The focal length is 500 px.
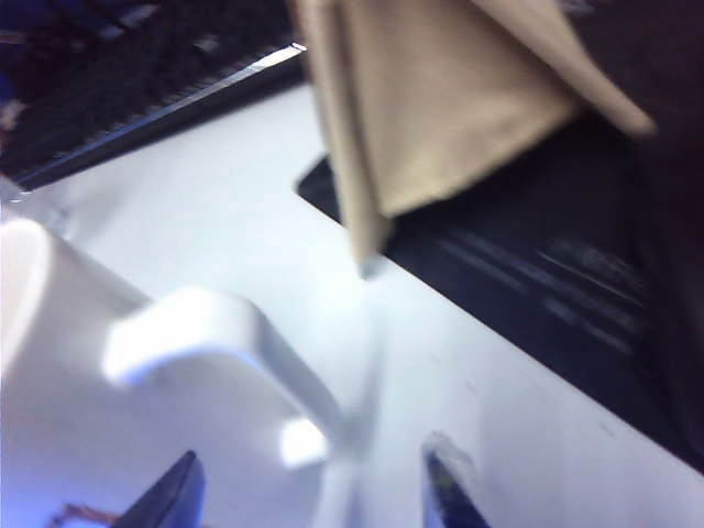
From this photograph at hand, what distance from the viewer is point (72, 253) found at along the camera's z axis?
12.4cm

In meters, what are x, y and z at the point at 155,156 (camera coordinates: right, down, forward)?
(-0.169, -0.088, 0.419)

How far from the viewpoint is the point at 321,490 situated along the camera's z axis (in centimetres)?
18.1

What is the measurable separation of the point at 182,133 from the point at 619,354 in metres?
0.372

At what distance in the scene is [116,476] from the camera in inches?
4.56

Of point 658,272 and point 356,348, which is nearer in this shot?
point 658,272

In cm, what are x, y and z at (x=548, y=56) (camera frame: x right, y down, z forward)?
(5.8, -6.3, 15.5)

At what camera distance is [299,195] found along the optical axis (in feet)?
0.943

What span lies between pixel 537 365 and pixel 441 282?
5.2 cm

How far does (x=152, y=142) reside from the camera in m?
0.438

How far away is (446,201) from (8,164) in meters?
0.504

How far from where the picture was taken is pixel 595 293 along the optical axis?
0.552 feet

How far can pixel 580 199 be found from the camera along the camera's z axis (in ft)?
0.629

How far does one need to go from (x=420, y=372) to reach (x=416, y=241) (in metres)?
0.061

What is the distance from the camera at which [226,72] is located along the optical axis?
1.166 ft

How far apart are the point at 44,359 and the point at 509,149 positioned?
150 mm

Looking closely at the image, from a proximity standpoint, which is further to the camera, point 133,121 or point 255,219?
point 133,121

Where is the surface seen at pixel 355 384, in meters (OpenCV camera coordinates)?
(-0.001, 0.048, 0.199)

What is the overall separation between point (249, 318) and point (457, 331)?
9.7 cm

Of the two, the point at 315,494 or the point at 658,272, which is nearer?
the point at 658,272

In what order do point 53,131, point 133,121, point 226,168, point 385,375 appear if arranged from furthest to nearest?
point 53,131, point 133,121, point 226,168, point 385,375

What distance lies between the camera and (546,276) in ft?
0.594

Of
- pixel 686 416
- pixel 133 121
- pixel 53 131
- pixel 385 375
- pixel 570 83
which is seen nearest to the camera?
pixel 686 416
